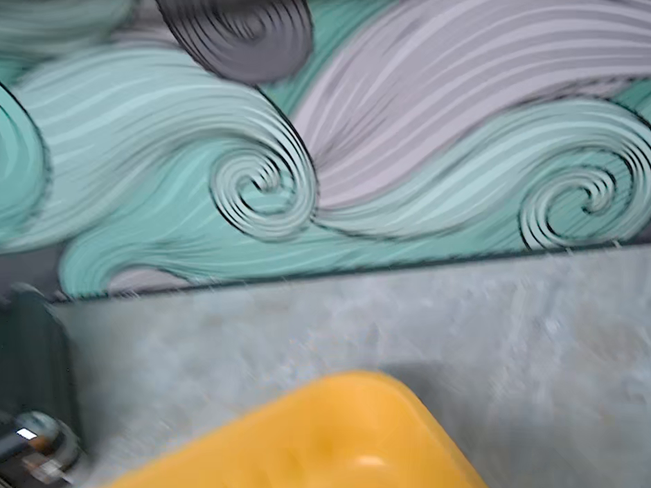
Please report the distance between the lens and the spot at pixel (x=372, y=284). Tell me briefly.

About 476mm from the camera.

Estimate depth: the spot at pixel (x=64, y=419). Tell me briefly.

The depth is 362mm.

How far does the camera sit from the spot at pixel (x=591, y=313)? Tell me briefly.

Its depth is about 388mm.

